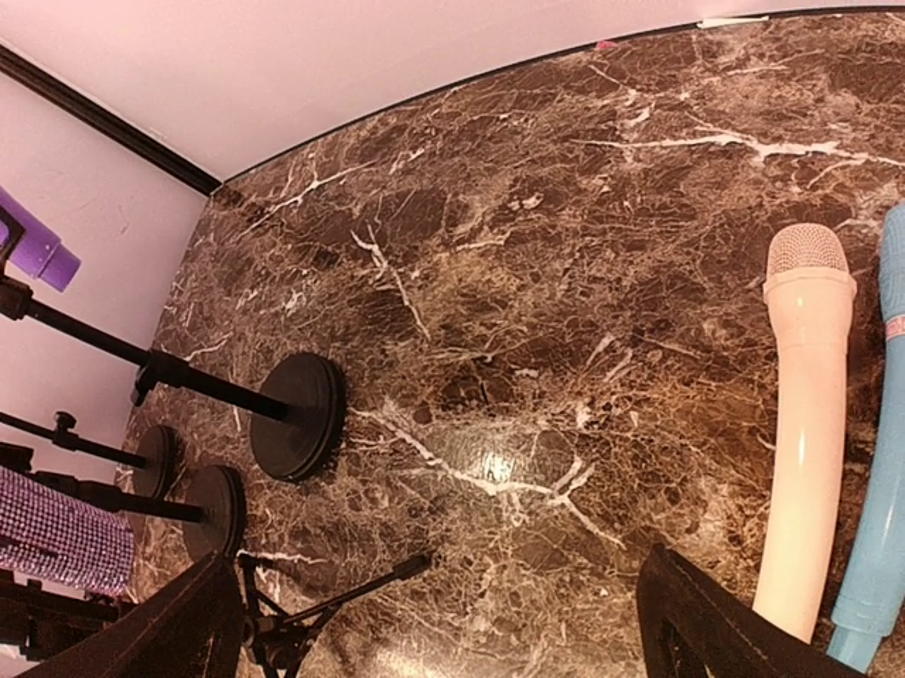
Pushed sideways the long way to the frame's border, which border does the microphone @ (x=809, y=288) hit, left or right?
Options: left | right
left

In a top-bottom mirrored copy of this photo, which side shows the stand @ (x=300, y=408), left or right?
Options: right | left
left

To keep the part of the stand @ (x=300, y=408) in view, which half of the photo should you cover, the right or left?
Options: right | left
right

